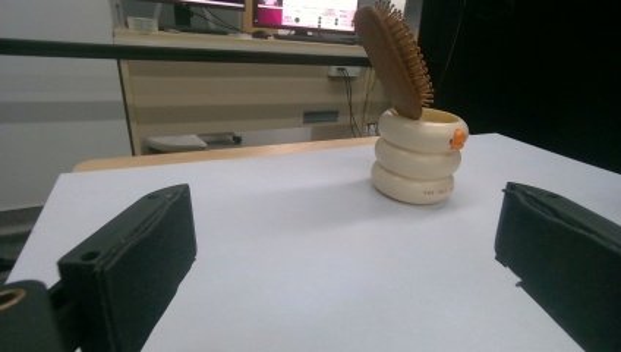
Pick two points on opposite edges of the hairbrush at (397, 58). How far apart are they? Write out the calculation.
Actual span ≈ 4.6 cm
Edges: (375, 69), (419, 49)
Apparent span = √((419 - 375)² + (69 - 49)²) = 48 px
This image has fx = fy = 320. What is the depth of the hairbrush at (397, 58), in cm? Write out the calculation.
Depth = focal length × actual span / apparent span = 320 × 4.6 / 48 = 30.7 cm
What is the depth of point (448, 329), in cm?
21.8
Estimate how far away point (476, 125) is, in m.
1.566
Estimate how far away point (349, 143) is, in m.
0.635
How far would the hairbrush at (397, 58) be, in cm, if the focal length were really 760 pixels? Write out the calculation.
Depth = focal length × actual span / apparent span = 760 × 4.6 / 48 = 72.8 cm
